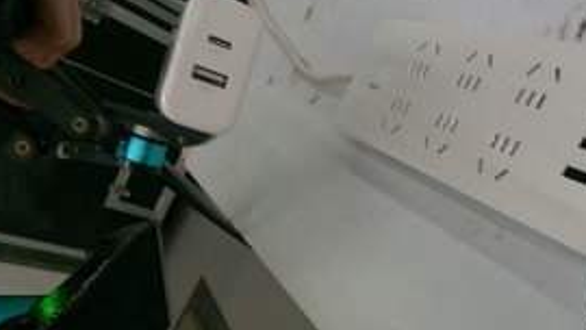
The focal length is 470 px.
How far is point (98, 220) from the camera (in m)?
2.173
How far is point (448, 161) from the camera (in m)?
0.257
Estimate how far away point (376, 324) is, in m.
0.299
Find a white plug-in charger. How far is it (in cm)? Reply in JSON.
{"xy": [215, 44], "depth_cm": 17.0}
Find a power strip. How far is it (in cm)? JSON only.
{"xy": [567, 129], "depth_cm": 21.2}
